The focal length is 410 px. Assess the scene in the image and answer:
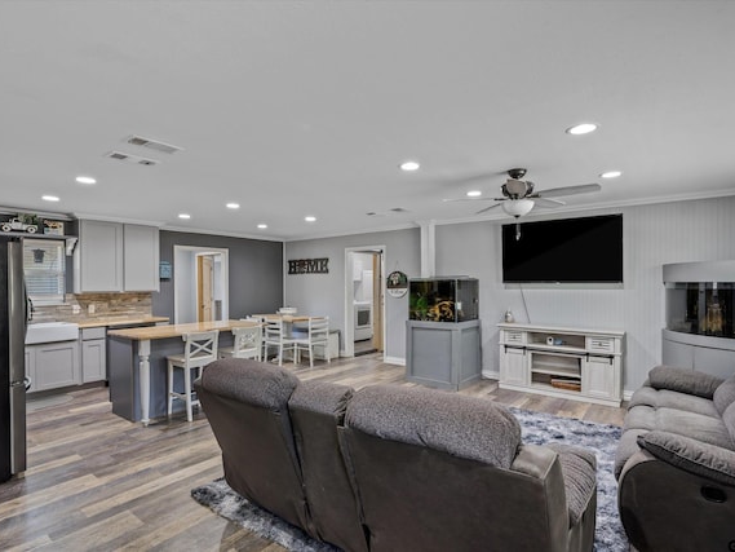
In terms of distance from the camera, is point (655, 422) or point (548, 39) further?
point (655, 422)

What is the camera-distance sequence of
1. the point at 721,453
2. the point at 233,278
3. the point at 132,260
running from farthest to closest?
the point at 233,278 > the point at 132,260 > the point at 721,453

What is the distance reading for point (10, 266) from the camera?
3.01 meters

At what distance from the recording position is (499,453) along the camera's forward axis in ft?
4.31

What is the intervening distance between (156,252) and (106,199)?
1839 mm

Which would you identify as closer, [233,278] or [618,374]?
[618,374]

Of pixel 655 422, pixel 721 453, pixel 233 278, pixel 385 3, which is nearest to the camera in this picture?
pixel 385 3

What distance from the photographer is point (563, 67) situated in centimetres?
181

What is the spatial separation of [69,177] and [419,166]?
3080mm

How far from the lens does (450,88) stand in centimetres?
201

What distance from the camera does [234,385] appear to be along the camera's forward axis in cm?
211

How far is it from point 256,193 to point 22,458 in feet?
9.45

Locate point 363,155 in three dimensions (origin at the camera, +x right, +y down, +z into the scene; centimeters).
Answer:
(-3, -90, 308)

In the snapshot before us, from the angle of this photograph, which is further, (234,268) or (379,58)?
(234,268)

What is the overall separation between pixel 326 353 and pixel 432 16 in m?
6.27

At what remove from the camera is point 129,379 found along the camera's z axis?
428 cm

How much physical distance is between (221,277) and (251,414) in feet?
22.2

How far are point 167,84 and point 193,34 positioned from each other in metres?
0.49

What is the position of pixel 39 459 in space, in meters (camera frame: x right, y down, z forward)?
(-2.62, 1.47, 3.35)

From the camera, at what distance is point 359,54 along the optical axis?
171 cm

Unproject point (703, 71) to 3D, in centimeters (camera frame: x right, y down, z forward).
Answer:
(151, -92, 182)

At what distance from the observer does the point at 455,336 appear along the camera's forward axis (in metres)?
5.42

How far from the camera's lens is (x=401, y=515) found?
1634 mm
